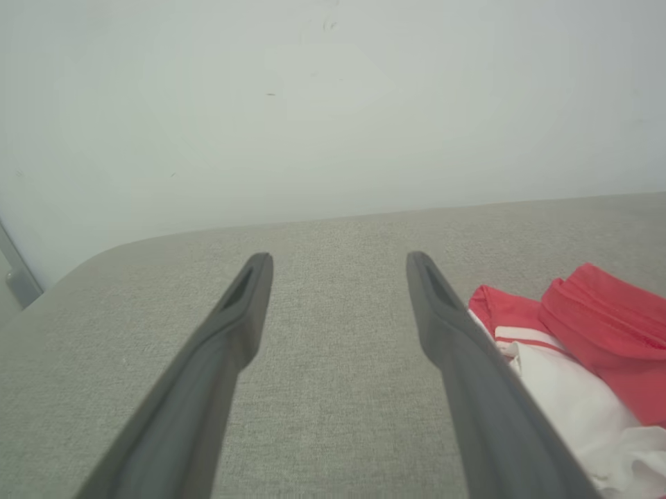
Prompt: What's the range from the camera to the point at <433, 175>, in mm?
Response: 625 millimeters.

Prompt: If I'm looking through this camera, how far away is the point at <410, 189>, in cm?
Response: 64.2 centimeters.

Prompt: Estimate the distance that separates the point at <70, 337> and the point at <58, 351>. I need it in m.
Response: 0.018 meters.

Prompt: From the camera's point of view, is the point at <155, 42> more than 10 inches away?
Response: Yes.

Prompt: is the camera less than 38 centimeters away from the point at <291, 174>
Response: No.

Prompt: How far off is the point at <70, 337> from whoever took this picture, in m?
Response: 0.332 meters.

